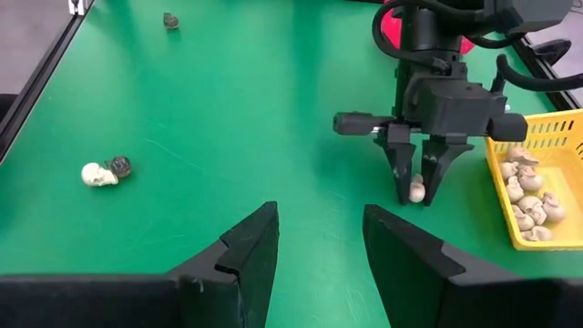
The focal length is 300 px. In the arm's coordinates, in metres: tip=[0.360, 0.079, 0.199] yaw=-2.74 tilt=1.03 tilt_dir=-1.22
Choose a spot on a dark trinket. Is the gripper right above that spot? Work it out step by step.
Dark trinket: pixel (122, 166)
Where the gripper would land: (291, 317)
Offset right in the image ≈ -0.176 m
Offset up in the image ≈ 0.133 m
Image right, in the arm's axes = (cos(yaw), sin(yaw)) = (cos(-2.74), sin(-2.74)) = (-0.920, -0.391)
Image up, in the arm's axes = (-sin(yaw), cos(yaw)) = (0.391, -0.920)
Move = offset right · image right + offset up · image up = -0.176 · (-0.920, -0.391) + 0.133 · (0.391, -0.920) = (0.214, -0.054) m
Goal = tip + move = (0.360, 0.079) + (0.214, -0.054) = (0.574, 0.025) m
Distance to move = √(0.214² + (-0.054)²) = 0.221 m
Lined up (within 0.02 m)? 0.221 ≥ 0.02, so no
